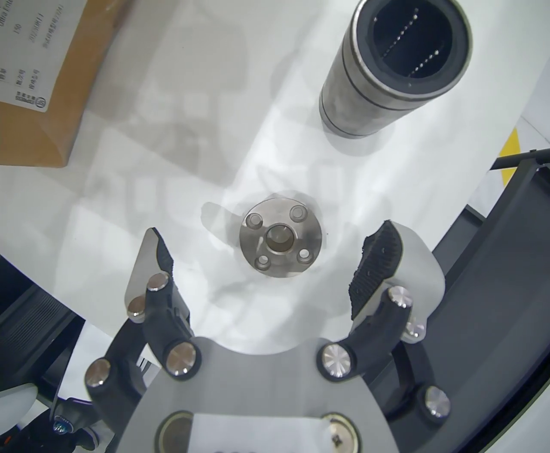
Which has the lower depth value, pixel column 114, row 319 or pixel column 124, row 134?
pixel column 124, row 134
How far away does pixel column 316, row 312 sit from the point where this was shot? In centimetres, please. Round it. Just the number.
17
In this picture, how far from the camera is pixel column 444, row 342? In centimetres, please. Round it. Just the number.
37
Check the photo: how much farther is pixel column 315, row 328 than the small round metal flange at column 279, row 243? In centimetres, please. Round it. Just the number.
3
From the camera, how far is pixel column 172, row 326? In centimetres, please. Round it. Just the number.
7
